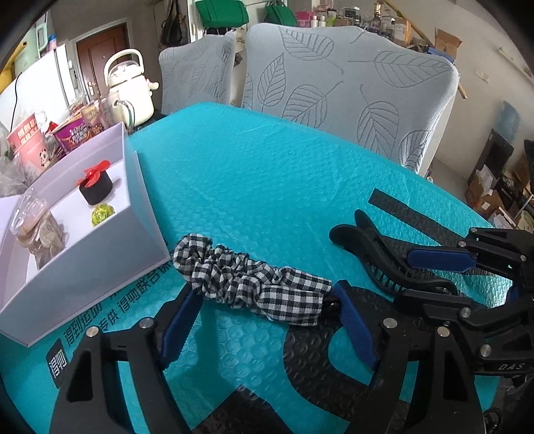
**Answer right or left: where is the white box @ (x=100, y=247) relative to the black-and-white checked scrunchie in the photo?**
Left

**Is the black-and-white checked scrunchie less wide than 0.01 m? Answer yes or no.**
No

